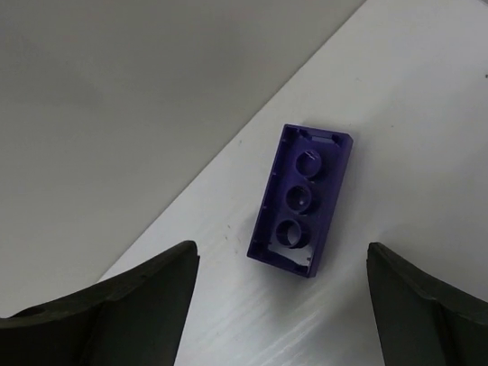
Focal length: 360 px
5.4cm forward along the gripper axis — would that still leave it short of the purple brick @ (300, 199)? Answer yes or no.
no
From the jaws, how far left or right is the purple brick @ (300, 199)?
0.8cm to the right
